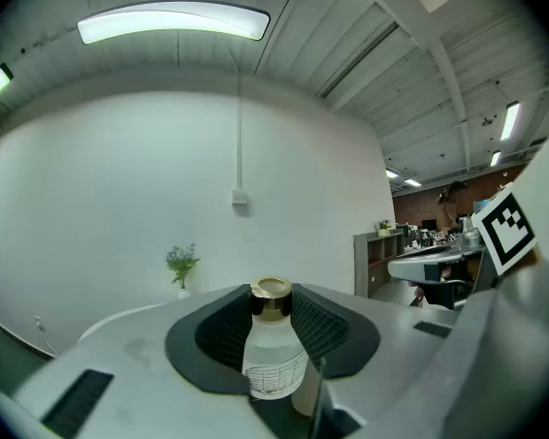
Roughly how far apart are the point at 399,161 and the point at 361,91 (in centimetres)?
226.7

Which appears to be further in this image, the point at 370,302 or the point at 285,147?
the point at 285,147

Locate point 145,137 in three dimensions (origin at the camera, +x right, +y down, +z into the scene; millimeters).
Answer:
(-798, -512, 647)

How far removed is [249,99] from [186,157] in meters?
0.71

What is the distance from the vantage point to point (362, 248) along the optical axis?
1115mm

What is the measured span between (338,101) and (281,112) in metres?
0.70

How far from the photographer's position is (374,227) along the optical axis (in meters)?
1.36

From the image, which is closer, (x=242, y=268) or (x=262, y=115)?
(x=242, y=268)

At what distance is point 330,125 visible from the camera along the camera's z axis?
128.3 cm

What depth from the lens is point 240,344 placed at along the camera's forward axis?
0.09 meters

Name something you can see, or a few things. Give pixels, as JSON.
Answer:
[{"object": "small bottle", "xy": [272, 354]}]

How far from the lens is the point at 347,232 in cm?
118.0

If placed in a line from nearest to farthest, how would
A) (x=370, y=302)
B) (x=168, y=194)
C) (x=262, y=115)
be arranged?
(x=370, y=302) < (x=168, y=194) < (x=262, y=115)

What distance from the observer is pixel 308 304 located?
0.286ft

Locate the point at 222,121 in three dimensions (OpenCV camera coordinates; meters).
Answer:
(-0.352, -0.675, 0.853)

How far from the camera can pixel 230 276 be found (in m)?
0.79

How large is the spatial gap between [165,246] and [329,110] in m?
1.91

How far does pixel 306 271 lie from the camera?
979 millimetres
